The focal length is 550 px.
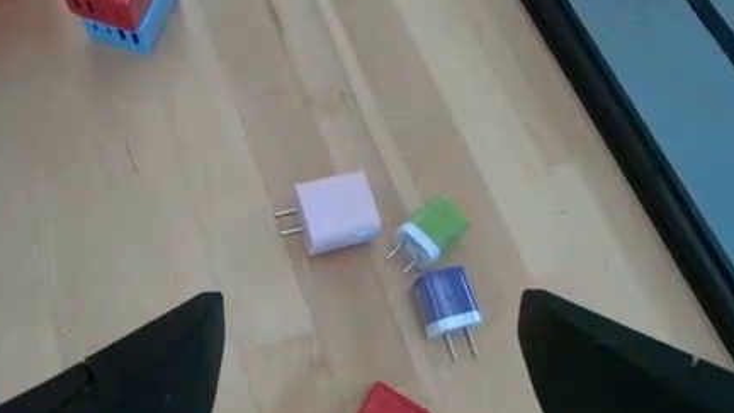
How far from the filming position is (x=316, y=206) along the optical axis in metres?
0.326

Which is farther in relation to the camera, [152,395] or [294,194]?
[294,194]

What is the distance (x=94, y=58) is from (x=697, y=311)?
0.435 meters

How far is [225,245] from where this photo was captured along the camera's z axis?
333mm

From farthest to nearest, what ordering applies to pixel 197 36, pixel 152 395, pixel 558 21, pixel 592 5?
pixel 592 5
pixel 558 21
pixel 197 36
pixel 152 395

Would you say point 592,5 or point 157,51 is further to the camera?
point 592,5

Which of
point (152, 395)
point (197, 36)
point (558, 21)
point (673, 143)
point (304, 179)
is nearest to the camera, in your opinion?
point (152, 395)

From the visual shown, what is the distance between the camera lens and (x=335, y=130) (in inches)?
14.81

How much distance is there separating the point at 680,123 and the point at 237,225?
151.6 cm

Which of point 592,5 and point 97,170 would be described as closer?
point 97,170

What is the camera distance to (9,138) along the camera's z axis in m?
0.335

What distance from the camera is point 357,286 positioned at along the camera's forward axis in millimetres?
337

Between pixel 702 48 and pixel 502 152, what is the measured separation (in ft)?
5.172

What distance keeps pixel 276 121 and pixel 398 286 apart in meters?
0.137

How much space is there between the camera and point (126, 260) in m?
0.319

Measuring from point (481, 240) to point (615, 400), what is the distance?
287 millimetres

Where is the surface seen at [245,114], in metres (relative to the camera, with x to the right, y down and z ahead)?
(-0.083, -0.062, 0.369)

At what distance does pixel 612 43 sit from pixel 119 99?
1.546 meters

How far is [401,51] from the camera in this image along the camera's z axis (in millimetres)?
410

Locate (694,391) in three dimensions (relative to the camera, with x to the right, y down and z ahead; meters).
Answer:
(0.039, 0.022, 0.067)

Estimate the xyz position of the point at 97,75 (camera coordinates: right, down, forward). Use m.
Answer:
(-0.182, -0.089, 0.362)

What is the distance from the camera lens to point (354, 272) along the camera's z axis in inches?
13.40

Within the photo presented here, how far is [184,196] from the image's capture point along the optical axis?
0.340 metres
